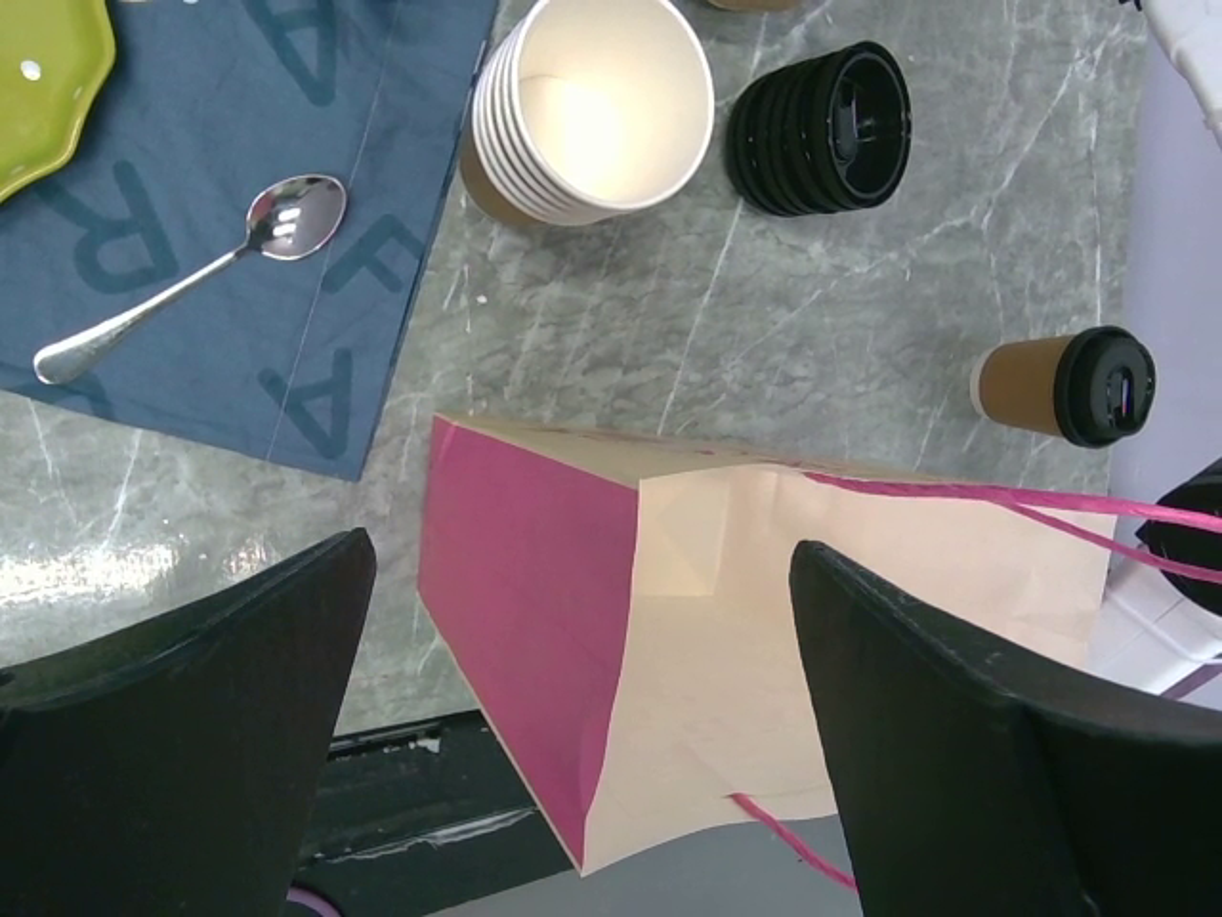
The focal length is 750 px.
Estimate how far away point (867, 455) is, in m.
0.574
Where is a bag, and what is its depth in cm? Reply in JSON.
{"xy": [604, 572], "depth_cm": 20.8}
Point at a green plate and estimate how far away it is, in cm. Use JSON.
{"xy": [58, 42], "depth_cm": 33.6}
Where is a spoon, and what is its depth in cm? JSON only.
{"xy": [294, 218], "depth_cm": 38.2}
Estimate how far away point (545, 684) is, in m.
0.235
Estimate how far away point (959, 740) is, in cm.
7.8
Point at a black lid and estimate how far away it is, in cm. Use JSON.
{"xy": [1104, 373], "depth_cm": 51.5}
